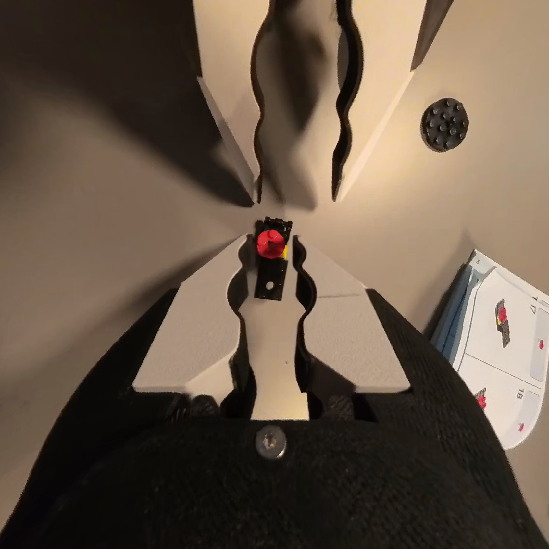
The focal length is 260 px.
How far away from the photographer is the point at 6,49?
115mm

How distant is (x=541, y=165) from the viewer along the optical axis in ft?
0.628

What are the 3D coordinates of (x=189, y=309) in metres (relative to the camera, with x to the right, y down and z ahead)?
(-0.029, 0.011, 0.087)

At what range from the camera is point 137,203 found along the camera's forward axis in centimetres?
13.9

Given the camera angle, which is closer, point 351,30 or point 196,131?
point 351,30

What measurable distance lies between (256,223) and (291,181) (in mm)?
33

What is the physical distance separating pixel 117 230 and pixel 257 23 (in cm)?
11.4

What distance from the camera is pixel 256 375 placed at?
0.171 metres

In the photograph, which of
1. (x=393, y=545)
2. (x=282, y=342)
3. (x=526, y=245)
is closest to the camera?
(x=393, y=545)

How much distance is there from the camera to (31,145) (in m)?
0.124

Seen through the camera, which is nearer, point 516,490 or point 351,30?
point 516,490

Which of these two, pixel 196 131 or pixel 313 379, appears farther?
pixel 196 131

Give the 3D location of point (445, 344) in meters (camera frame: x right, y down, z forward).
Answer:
(0.121, 0.049, 0.190)

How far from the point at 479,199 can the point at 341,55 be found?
5.48 inches

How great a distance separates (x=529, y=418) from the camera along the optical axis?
0.662ft

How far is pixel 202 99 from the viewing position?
13.6cm

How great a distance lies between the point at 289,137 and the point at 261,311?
10.6 centimetres

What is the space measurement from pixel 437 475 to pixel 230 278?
0.252 feet

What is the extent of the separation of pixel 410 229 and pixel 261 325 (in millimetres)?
120

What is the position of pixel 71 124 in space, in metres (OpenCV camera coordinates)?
(-0.101, -0.075, 0.126)

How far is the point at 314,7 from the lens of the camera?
0.457 feet

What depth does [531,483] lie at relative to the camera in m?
0.247

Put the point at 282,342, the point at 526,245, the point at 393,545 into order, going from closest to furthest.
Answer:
the point at 393,545 → the point at 282,342 → the point at 526,245
